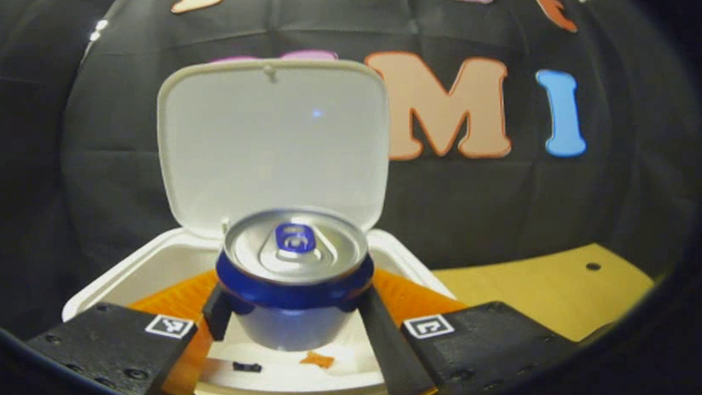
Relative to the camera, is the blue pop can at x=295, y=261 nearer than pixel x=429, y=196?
yes
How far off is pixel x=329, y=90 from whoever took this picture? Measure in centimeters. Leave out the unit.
20.9
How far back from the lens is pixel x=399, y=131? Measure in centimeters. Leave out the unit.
56.7
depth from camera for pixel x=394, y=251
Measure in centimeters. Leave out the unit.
24.7
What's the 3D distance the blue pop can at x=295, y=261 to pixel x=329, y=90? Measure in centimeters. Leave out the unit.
16.8
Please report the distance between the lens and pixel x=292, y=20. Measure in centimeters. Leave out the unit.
49.3
